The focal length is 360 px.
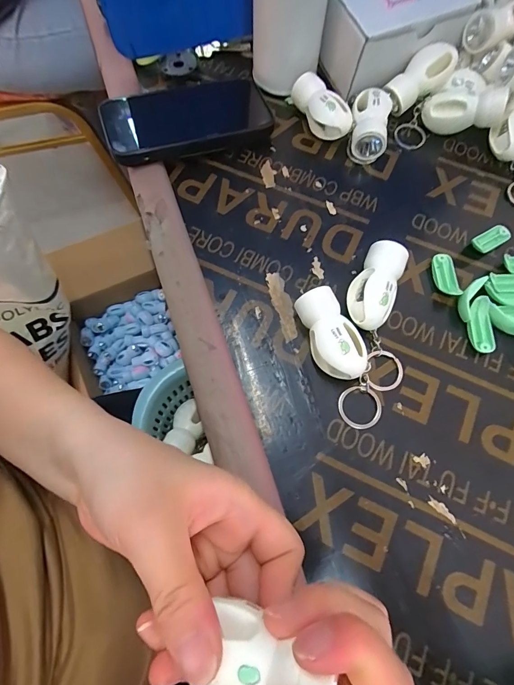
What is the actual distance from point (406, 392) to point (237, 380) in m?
0.122

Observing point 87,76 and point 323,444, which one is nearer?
point 323,444

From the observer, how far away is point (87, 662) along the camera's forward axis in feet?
0.792

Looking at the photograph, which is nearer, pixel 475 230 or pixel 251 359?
pixel 251 359

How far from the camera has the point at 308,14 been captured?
1.014 feet

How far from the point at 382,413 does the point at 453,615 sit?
0.399 feet

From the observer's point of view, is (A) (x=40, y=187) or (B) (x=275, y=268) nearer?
(B) (x=275, y=268)

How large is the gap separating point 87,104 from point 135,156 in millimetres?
701

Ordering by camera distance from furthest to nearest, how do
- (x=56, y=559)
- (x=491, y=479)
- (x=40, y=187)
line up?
(x=40, y=187)
(x=56, y=559)
(x=491, y=479)

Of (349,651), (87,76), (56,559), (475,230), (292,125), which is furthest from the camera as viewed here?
(87,76)

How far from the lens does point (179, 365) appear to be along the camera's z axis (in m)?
0.345

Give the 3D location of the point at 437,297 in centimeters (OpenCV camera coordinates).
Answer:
(14.4, -3.6, 28.7)

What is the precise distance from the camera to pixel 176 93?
344 millimetres

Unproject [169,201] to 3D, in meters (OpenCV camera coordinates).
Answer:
(-0.075, -0.121, 0.308)

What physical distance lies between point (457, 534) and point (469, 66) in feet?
1.341

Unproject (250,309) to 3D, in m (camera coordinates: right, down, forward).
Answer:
(-0.005, -0.026, 0.280)

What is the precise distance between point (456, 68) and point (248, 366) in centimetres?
34.1

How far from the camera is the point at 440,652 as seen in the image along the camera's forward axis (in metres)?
0.206

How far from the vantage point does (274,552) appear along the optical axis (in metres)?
0.164

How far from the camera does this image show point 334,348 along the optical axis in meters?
0.240

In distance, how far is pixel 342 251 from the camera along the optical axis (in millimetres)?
300

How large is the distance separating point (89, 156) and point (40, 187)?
0.201m

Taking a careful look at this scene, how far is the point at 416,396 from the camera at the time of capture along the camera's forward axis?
257mm
